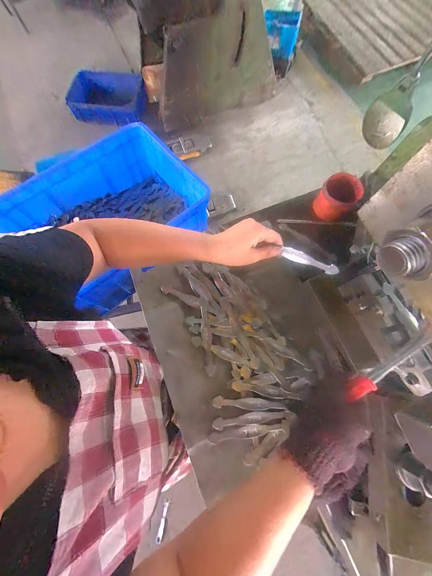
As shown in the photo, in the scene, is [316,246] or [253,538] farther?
[316,246]

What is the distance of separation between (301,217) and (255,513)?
518mm

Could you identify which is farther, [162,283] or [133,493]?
[162,283]

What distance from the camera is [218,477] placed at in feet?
1.210

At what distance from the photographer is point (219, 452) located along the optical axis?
0.385m

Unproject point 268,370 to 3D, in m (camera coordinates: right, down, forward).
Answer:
(0.100, 0.157, 0.418)

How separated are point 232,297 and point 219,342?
9.3cm

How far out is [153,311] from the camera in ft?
1.468

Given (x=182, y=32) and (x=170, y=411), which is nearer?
(x=170, y=411)

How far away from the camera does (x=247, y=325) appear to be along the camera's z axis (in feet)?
1.431

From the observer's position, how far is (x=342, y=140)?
1.585m

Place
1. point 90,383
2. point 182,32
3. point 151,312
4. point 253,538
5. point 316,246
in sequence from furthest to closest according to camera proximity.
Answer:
point 182,32, point 316,246, point 151,312, point 253,538, point 90,383

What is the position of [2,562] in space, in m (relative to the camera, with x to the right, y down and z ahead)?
(-0.139, 0.178, 0.143)

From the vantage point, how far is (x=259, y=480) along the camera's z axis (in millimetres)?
271

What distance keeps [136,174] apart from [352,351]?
779mm

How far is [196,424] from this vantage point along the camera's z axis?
38.3cm

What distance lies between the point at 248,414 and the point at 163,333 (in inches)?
8.46

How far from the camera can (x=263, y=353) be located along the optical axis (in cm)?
42.5

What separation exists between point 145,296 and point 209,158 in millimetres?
1527

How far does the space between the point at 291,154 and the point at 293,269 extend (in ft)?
4.993

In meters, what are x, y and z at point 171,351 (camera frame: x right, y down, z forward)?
(-0.085, 0.122, 0.425)

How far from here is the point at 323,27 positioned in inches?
63.40

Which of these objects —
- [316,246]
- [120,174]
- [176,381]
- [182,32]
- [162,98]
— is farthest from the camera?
[162,98]
